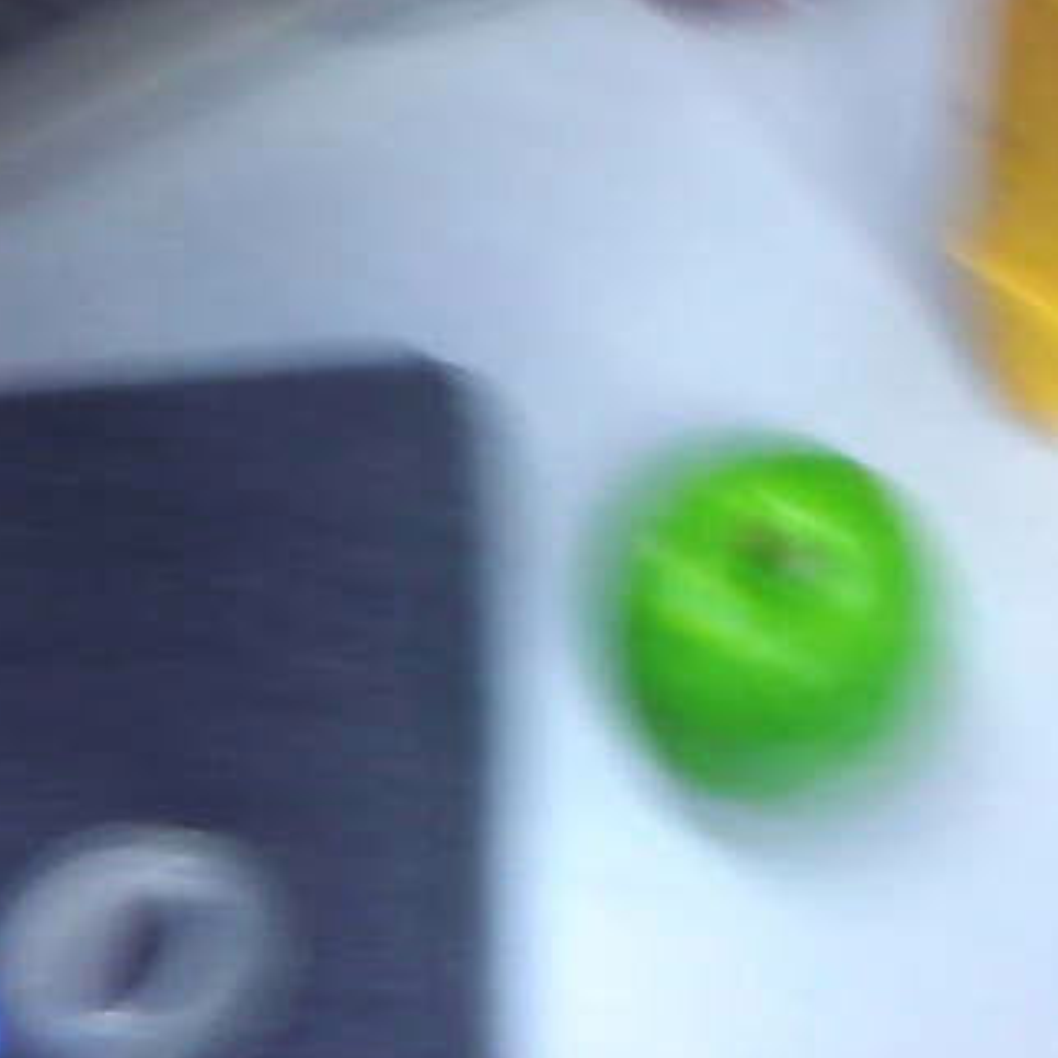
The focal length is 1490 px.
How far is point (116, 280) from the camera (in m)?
0.425
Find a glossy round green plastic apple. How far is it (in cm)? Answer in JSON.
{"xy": [770, 596], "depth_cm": 29.8}
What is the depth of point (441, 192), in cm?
44.0
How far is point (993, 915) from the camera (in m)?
0.329
